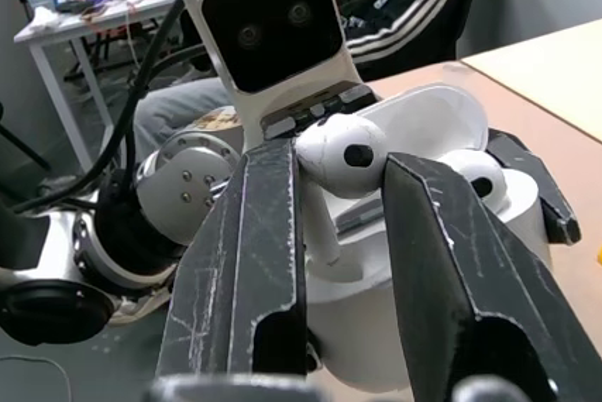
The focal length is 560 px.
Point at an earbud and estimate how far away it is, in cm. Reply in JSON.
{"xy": [343, 151], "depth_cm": 9.6}
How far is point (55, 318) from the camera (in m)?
0.308
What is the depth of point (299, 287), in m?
0.061
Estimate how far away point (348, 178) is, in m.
0.096
